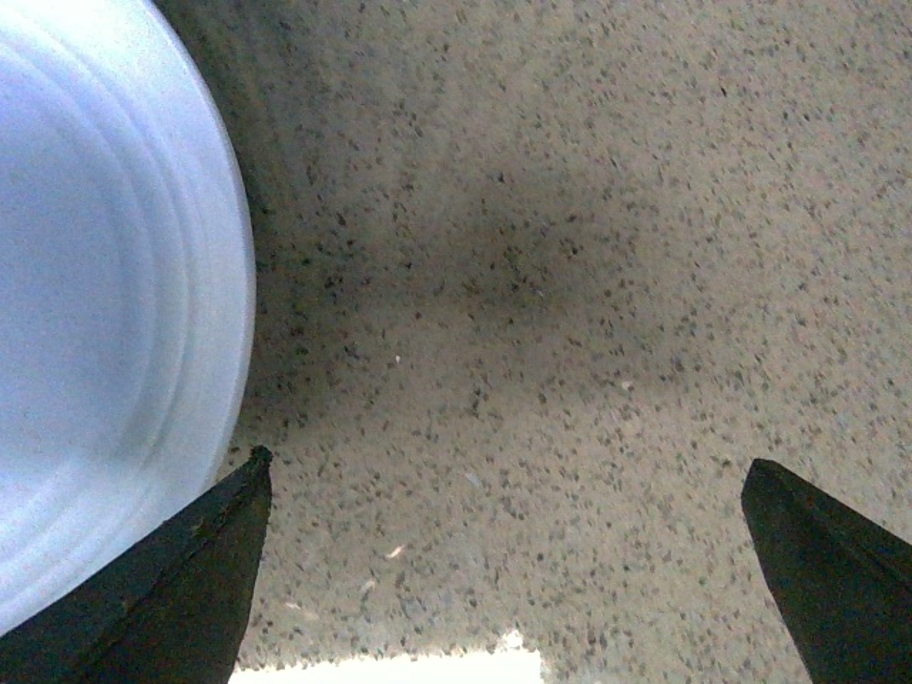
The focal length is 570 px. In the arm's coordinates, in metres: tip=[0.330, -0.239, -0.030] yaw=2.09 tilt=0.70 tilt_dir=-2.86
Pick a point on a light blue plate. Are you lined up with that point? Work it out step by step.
Light blue plate: at (100, 285)
Going straight down, the gripper lands at: (437, 458)
Offset right in the image ≈ -0.090 m
Offset up in the image ≈ 0.044 m
Image right, in the arm's axes = (cos(yaw), sin(yaw)) = (cos(2.09), sin(2.09)) = (-0.496, 0.868)
Image up, in the arm's axes = (-sin(yaw), cos(yaw)) = (-0.868, -0.496)
Move = offset right · image right + offset up · image up = -0.090 · (-0.496, 0.868) + 0.044 · (-0.868, -0.496) = (0.006, -0.100) m
Target = tip + move = (0.330, -0.239) + (0.006, -0.100) = (0.336, -0.339) m
Distance to move = √(0.006² + (-0.100)²) = 0.100 m
Lined up (within 0.02 m)? 0.100 ≥ 0.02, so no
